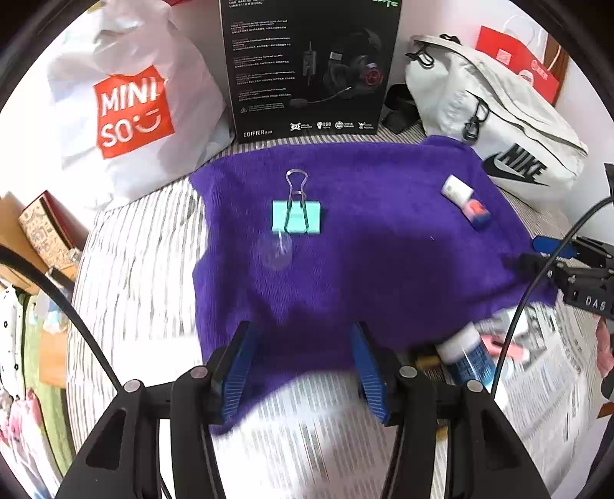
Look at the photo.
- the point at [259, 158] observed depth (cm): 22.2
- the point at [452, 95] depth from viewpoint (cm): 20.4
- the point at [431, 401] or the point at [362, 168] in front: point at [431, 401]
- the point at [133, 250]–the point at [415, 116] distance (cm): 47.6
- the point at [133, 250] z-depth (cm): 20.7
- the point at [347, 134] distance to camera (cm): 30.9
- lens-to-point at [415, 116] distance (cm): 32.7
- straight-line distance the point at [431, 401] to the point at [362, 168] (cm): 24.5
